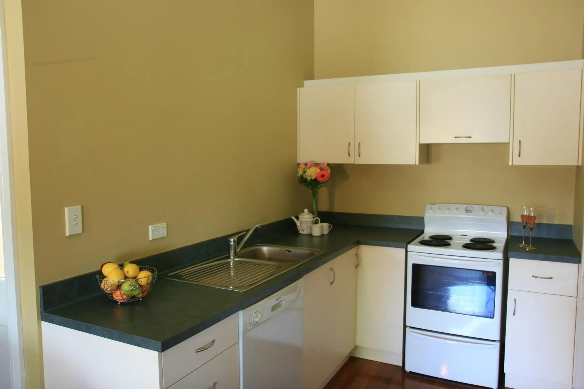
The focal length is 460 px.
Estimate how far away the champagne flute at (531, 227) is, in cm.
293.4
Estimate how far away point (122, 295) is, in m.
1.773
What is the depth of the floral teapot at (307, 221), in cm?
337.1
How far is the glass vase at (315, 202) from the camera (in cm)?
344.5
